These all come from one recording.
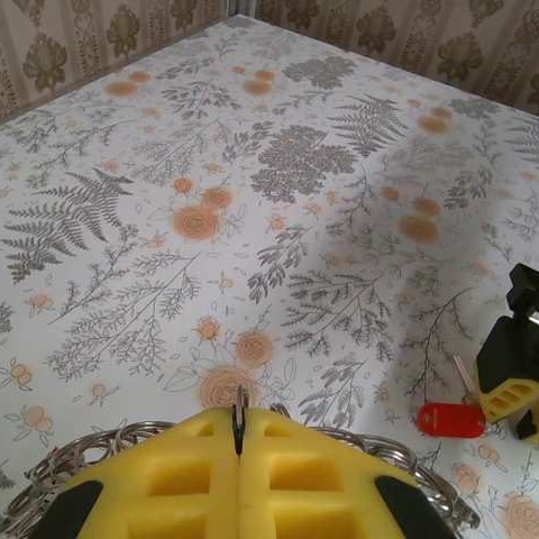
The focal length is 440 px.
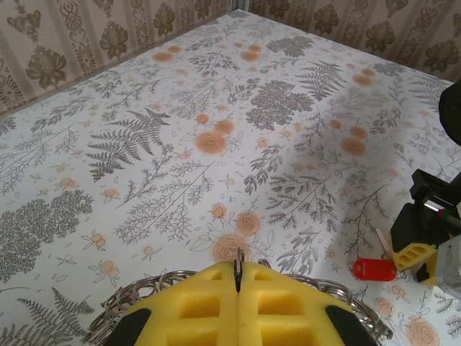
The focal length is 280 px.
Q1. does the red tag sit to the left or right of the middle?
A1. right

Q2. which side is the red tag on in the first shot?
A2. right

